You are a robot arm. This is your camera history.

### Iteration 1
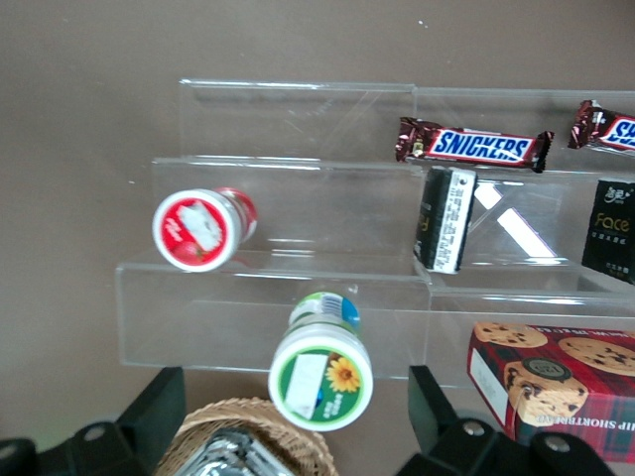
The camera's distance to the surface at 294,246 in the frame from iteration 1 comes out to 407 millimetres.

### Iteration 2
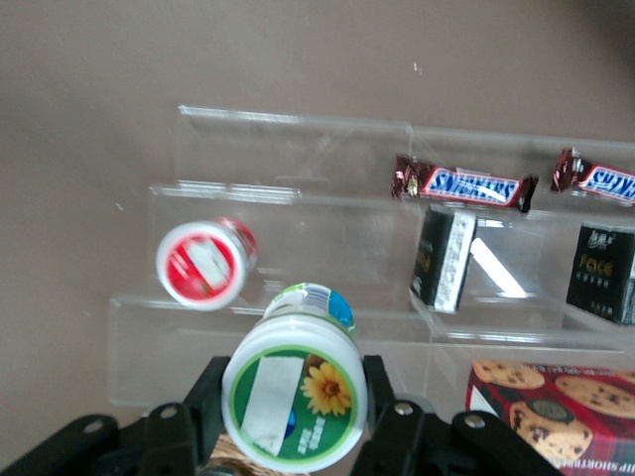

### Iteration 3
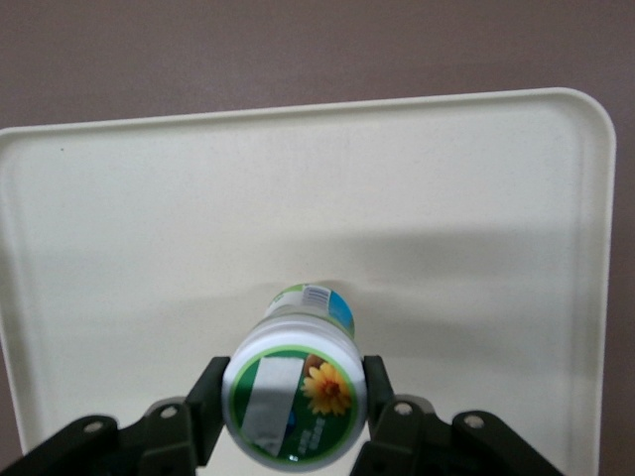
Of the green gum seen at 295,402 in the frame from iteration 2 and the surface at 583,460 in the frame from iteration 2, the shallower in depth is the green gum seen at 295,402 in the frame from iteration 2.
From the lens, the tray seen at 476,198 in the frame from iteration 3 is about 232 millimetres away.

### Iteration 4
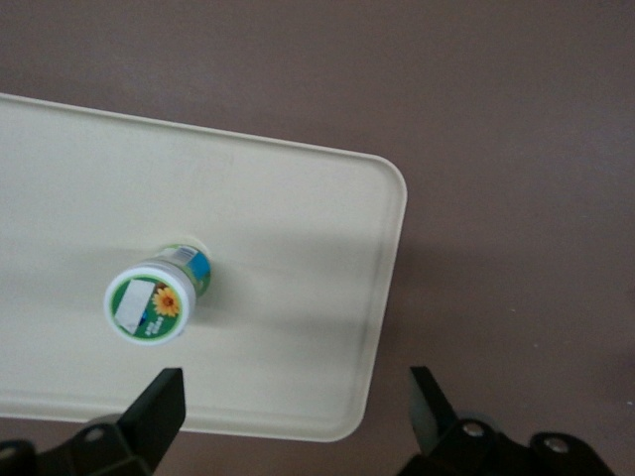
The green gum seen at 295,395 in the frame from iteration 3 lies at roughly 134 millimetres from the camera.
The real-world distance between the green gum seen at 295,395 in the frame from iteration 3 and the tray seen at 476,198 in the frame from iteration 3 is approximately 163 millimetres.

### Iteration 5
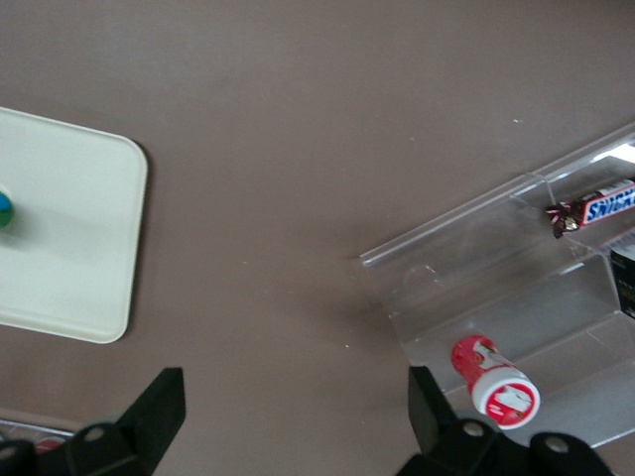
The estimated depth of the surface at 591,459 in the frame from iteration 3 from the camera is 248 millimetres.
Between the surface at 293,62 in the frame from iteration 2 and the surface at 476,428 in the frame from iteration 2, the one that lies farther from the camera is the surface at 293,62 in the frame from iteration 2.
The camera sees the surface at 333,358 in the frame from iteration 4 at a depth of 356 millimetres.
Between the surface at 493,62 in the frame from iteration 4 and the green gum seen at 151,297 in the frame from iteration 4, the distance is 323 millimetres.
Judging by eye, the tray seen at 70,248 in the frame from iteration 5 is 467 millimetres from the camera.
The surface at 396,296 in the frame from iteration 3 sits 244 millimetres from the camera.
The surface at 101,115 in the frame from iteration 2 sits 394 millimetres from the camera.
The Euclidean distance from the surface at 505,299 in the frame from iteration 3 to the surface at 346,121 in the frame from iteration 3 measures 149 millimetres.
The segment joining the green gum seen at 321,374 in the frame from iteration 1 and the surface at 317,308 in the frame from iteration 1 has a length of 55 millimetres.
